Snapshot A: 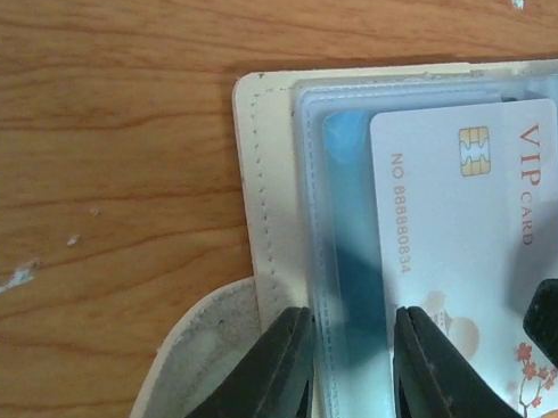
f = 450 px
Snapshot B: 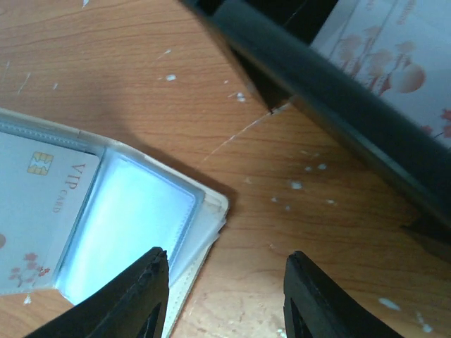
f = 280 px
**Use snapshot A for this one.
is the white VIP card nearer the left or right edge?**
right

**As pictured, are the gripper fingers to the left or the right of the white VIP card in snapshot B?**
right

